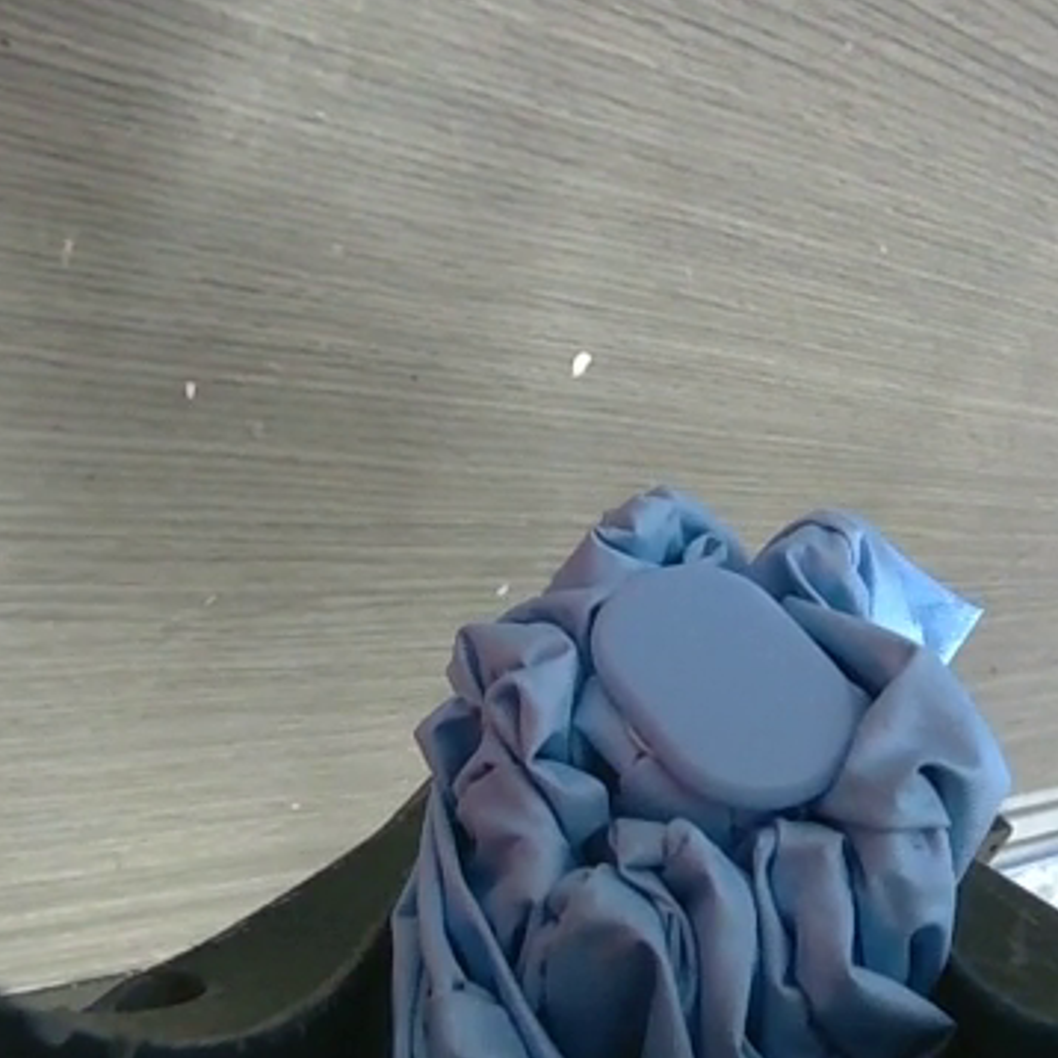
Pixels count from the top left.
Right or left? Which way must the oval blue cap seen at x=707, y=666 be moved for it to appear horizontally centred in the photo?
(1) right (2) left
=> 2
in the picture, is the fabric seen at x=675, y=1032 down or up relative to the oval blue cap seen at x=707, y=666?
(1) down (2) up
=> 1
Is the oval blue cap seen at x=707, y=666 narrow enough to fit in the gripper, which opens to 0.38 inches?
(1) No (2) Yes
=> 1
